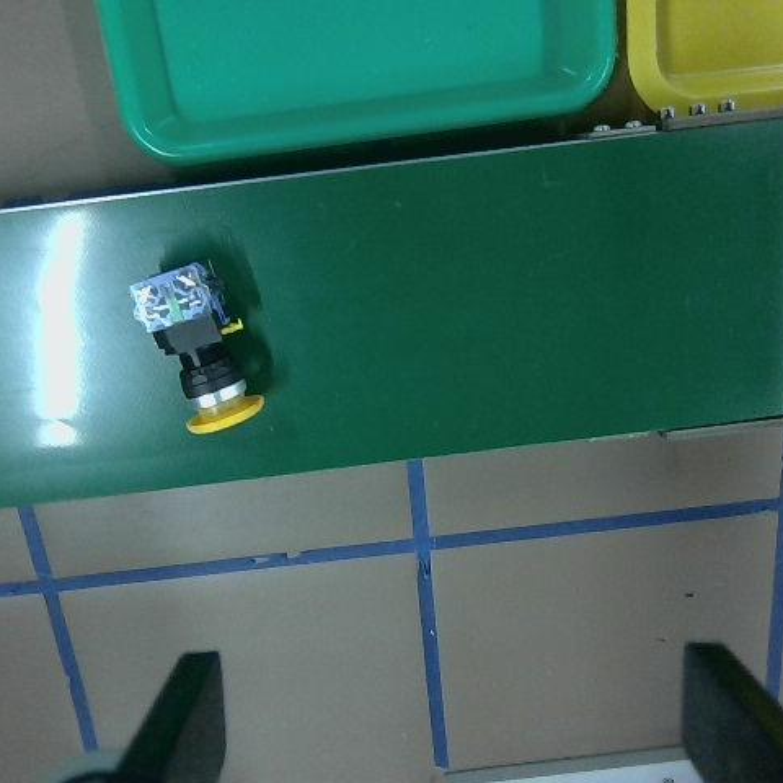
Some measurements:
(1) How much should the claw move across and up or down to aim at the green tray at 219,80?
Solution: Left: 104mm; up: 194mm
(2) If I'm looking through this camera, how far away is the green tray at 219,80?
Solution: Around 401mm
